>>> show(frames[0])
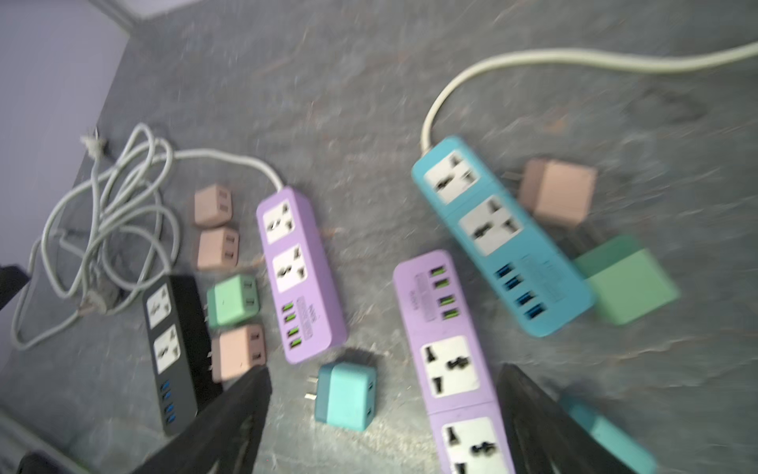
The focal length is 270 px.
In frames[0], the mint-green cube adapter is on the left.
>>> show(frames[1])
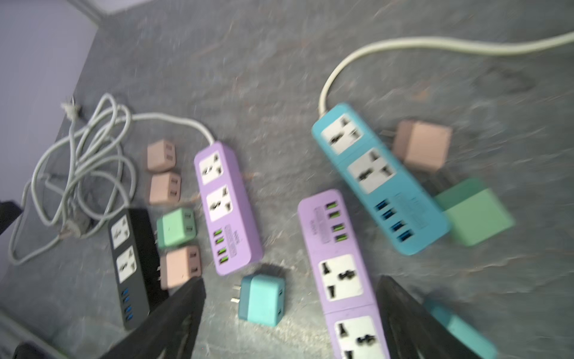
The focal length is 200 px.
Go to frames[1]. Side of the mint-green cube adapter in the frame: left.
